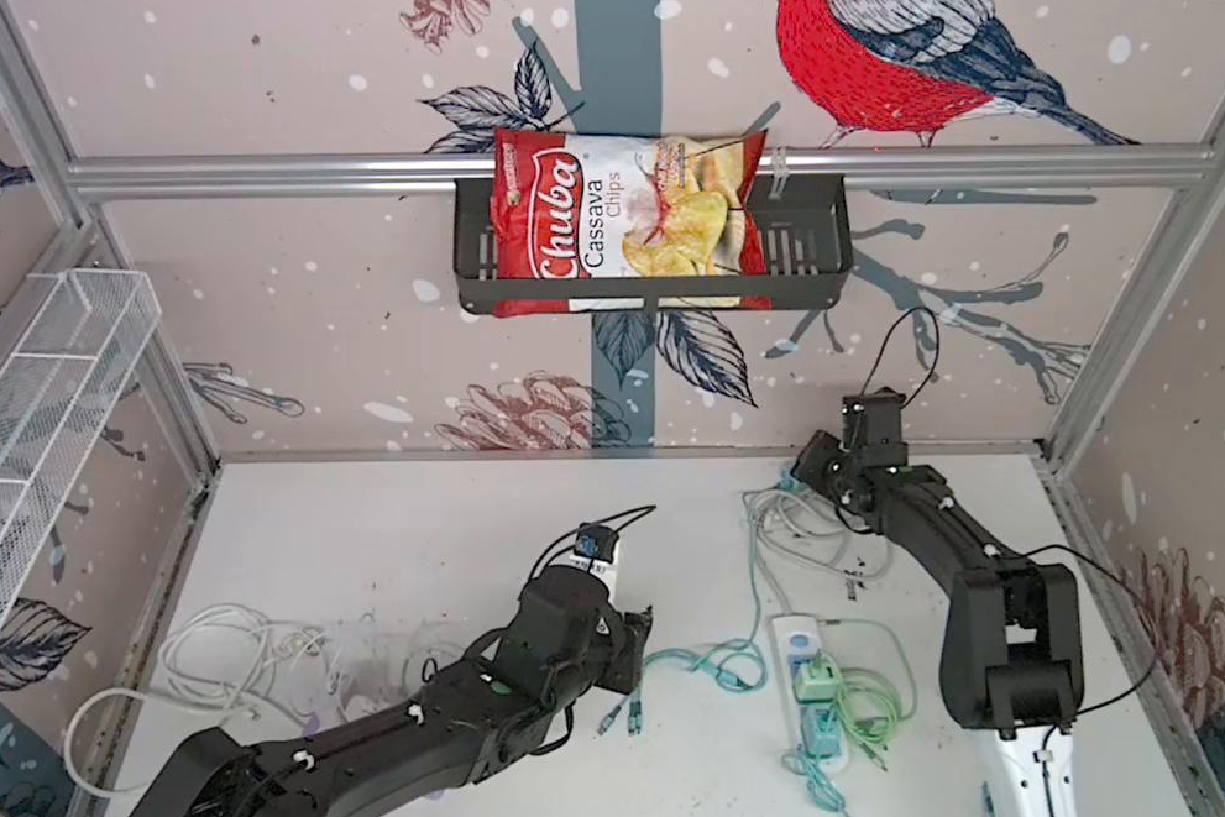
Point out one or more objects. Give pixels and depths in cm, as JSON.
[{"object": "green teal cable tangle", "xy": [742, 653], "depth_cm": 103.6}, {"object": "white wire mesh shelf", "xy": [5, 456], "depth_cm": 81.4}, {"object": "red cassava chips bag", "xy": [565, 204], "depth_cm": 90.5}, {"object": "purple strip white cable", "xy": [262, 669], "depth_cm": 101.8}]
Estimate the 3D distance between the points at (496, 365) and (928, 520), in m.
0.61
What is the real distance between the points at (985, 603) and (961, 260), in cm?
54.4
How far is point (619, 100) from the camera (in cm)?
94.9
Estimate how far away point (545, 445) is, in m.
1.29
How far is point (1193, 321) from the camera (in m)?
1.02
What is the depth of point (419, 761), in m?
0.58
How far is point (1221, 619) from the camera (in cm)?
97.1
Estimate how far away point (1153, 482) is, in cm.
111.8
